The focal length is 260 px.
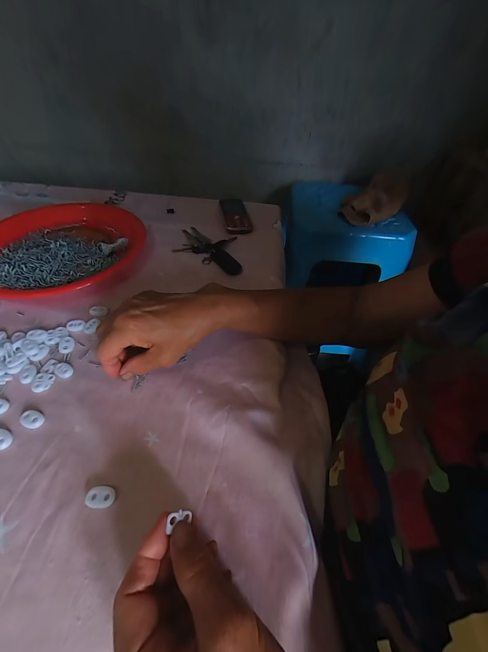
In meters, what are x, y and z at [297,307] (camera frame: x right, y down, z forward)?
(0.062, -0.022, 0.300)

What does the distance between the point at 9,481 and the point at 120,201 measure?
1.762 ft

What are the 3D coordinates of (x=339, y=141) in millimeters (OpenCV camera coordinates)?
(258, -499, 693)

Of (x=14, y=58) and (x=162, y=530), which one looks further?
(x=14, y=58)

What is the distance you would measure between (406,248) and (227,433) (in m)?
0.572

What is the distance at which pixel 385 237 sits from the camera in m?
0.567

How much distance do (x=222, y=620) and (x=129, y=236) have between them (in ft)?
1.637

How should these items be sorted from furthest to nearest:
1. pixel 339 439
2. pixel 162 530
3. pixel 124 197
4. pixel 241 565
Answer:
1. pixel 124 197
2. pixel 339 439
3. pixel 241 565
4. pixel 162 530

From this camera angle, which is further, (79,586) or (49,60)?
(49,60)

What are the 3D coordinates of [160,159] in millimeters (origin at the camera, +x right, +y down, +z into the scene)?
(-270, -541, 833)

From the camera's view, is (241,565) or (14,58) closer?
(241,565)

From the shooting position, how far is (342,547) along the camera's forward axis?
0.202 meters

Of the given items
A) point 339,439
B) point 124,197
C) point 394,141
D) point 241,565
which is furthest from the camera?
point 394,141

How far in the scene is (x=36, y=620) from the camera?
0.564ft

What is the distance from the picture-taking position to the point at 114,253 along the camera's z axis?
0.435 metres

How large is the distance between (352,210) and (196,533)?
0.655m

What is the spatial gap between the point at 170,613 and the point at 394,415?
0.627ft

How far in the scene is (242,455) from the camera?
0.783ft

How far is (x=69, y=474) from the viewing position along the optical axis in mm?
228

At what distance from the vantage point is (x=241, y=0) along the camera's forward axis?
1.289ft

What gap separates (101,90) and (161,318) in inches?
28.62

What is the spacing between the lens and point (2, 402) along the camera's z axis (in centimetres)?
26.1

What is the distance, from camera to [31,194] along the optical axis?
22.15 inches
